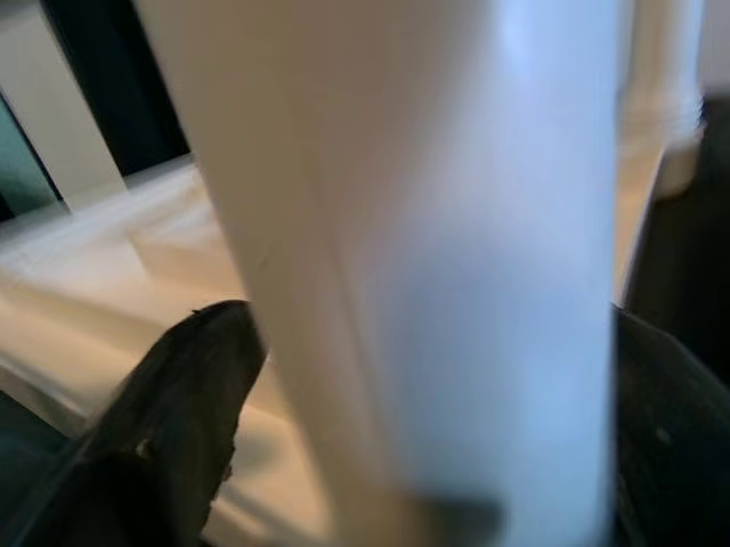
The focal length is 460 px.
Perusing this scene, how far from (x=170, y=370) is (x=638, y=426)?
6.8 cm

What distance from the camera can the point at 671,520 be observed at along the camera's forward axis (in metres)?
0.063

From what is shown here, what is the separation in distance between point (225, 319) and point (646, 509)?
0.072 meters

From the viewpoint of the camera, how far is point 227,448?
77 mm

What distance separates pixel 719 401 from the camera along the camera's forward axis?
0.061m

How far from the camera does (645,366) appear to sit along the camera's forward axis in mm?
69

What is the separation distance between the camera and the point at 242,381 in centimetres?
8.4

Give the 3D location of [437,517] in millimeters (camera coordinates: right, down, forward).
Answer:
(10, 34, 62)

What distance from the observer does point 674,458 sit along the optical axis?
0.061 meters

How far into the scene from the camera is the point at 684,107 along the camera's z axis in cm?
28.4

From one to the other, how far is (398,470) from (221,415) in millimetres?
32

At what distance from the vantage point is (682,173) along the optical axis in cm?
29.2

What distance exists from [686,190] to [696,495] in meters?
0.302

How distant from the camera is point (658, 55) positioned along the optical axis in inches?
11.07

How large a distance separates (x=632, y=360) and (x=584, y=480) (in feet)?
0.065

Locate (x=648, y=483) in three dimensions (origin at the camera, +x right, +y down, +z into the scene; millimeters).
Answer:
(41, 31, 66)

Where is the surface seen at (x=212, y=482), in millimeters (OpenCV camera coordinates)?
(-24, 34, 72)
